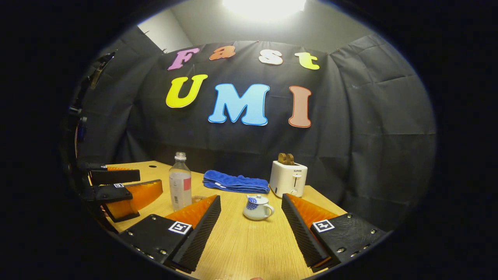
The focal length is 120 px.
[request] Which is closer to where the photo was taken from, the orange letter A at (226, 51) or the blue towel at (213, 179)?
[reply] The blue towel
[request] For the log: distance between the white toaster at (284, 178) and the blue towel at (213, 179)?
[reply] 32.9 cm
